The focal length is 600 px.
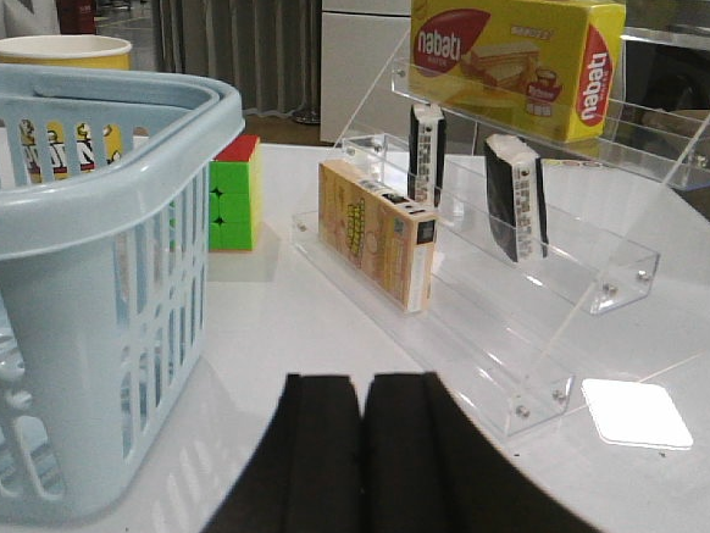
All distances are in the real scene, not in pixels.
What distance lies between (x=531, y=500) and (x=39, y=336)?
8.24 inches

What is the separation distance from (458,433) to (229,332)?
1.259 ft

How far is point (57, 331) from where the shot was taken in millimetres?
233

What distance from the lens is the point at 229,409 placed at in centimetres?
38.2

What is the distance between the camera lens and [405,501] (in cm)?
8.1

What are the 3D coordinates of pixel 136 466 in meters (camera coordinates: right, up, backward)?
(-0.114, -0.104, -0.316)

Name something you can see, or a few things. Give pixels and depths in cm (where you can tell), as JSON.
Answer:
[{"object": "clear acrylic shelf", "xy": [538, 295]}, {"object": "white counter", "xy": [283, 332], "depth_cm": 46.2}, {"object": "pale blue basket", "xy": [76, 211], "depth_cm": 19.9}, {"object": "yellow Nabati box", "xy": [514, 57], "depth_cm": 44.6}]

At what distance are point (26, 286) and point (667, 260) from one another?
1.911 feet

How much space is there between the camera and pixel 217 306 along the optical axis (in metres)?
0.49

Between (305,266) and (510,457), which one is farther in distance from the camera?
(305,266)

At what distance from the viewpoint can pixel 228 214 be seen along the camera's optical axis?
0.56 m

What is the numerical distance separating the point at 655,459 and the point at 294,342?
0.25m

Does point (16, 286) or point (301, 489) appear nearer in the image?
point (301, 489)

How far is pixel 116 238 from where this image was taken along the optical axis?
0.24 metres

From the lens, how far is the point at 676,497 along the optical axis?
33.7 centimetres

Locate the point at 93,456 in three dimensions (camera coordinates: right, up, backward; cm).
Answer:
(-12.0, -8.7, -27.9)

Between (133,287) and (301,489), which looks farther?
(133,287)

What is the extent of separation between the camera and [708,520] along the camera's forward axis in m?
0.32
